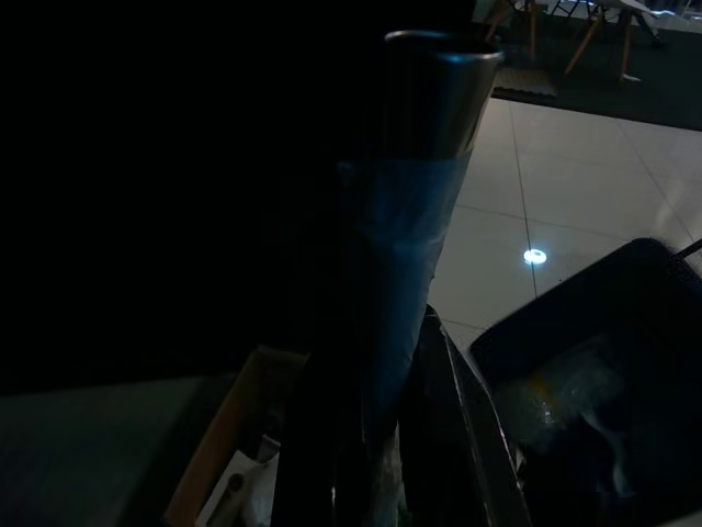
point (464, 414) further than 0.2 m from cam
Nope

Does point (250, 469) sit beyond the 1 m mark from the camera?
Nope

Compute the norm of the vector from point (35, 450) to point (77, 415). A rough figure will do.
0.08 m

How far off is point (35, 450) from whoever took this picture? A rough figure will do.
0.78 m

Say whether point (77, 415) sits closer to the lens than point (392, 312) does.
Nope

